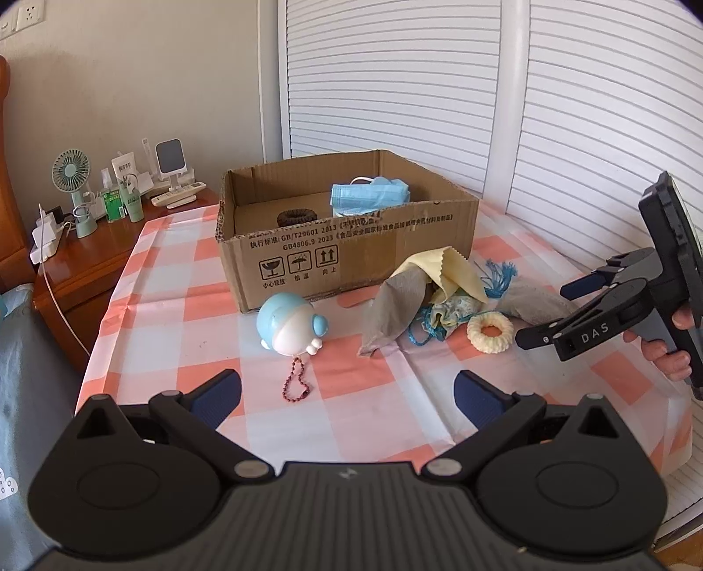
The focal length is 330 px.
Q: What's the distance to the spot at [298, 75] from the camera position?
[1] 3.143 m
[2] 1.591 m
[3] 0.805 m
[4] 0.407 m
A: 3
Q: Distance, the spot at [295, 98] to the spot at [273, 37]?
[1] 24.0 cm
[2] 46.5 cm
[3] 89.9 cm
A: 1
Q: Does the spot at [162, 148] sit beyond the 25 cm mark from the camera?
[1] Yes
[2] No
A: 1
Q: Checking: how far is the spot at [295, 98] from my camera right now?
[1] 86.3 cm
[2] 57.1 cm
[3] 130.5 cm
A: 1
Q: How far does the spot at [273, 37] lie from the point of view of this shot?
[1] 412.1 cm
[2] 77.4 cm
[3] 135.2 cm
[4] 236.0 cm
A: 2
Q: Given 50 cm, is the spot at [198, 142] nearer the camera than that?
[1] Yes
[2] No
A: 2
